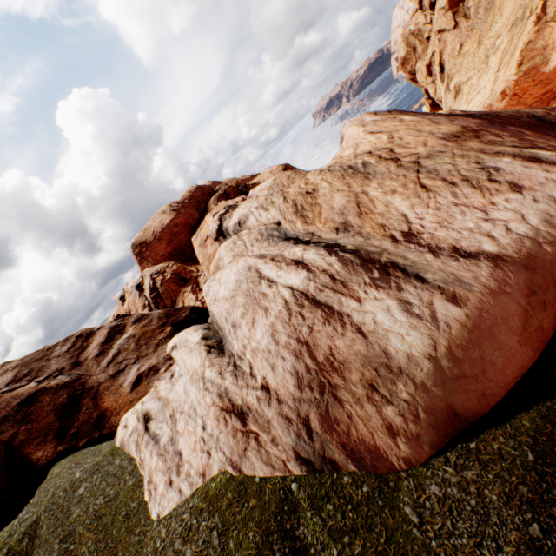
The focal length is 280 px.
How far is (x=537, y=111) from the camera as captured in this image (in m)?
6.22

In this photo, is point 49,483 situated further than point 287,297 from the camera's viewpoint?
Yes

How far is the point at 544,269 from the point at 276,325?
299 centimetres

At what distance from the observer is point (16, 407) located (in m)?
5.26

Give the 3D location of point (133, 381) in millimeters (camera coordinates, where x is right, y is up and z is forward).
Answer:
(-2795, -2006, 5371)

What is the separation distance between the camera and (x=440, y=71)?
30.2 m

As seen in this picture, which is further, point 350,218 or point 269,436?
point 350,218

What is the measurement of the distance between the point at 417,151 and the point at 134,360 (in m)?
6.61

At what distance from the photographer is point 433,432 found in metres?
2.66

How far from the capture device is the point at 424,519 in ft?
7.72

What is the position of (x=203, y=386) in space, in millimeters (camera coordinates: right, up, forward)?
(-975, -1419, 3648)

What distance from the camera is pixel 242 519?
9.14 feet

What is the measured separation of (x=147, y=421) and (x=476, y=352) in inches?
173

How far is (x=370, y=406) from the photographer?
2838mm

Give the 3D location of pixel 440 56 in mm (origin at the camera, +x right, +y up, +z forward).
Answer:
(17147, 23400, 29422)

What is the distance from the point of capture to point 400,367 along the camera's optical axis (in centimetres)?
287

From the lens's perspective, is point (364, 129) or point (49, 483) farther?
point (364, 129)

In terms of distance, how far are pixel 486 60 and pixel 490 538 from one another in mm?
36736

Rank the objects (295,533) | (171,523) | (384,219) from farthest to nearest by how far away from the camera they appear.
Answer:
1. (384,219)
2. (171,523)
3. (295,533)

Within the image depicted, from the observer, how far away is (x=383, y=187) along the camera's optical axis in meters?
4.30

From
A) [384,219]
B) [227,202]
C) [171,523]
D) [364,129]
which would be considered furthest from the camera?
[227,202]

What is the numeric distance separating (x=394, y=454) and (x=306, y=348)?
131cm

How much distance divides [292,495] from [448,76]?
131ft
